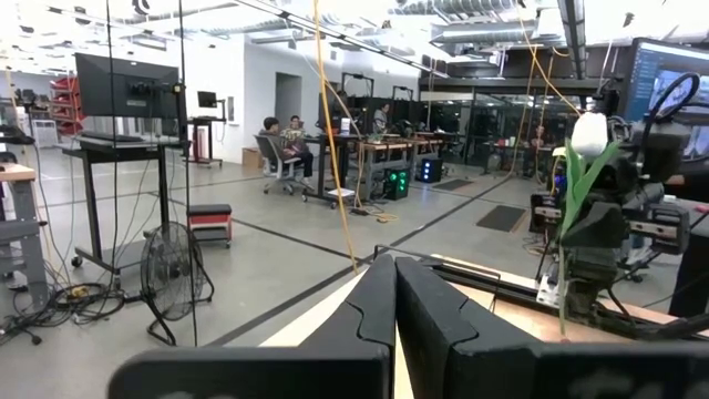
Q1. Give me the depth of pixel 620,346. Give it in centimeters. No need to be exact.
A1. 3 cm, roughly.

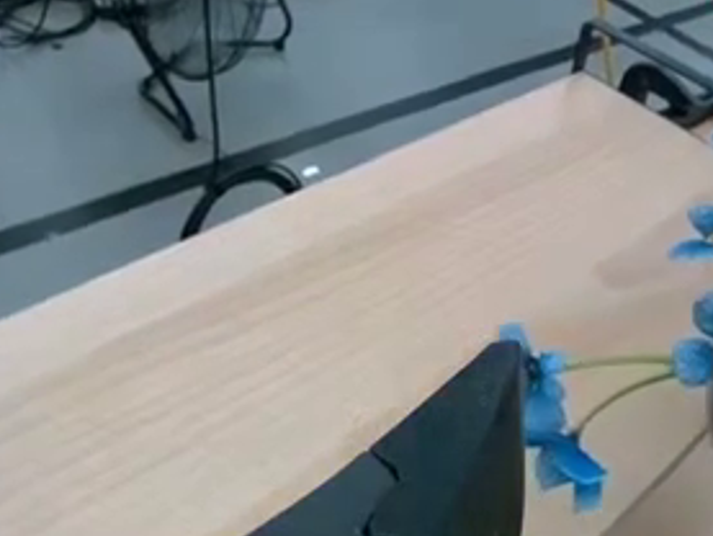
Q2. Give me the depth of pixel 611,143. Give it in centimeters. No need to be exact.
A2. 42 cm, roughly.

